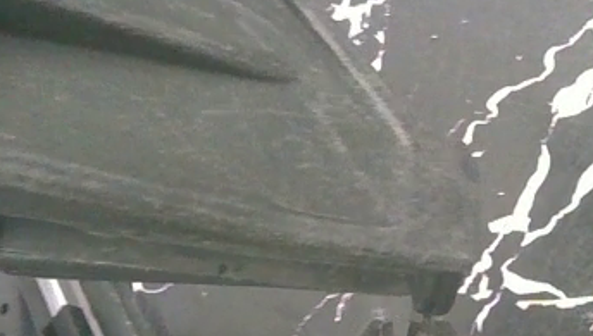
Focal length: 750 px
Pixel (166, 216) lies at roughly 92mm from the camera.
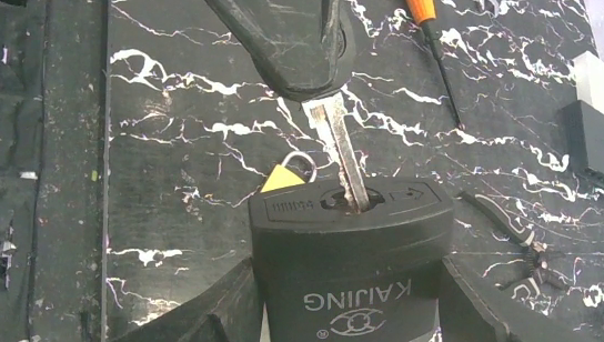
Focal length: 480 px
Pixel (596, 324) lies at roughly 510mm from the camera.
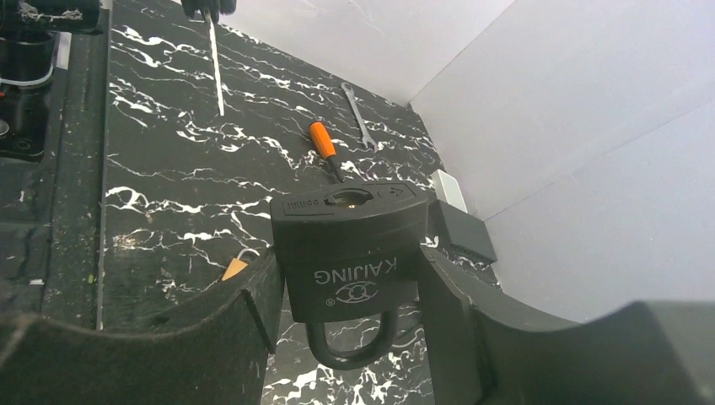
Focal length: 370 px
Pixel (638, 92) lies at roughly 626mm from the camera.
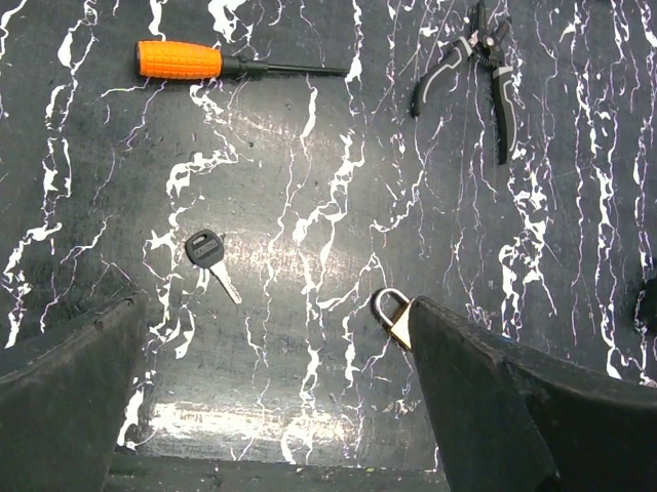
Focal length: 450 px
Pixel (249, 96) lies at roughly 367mm from the camera.
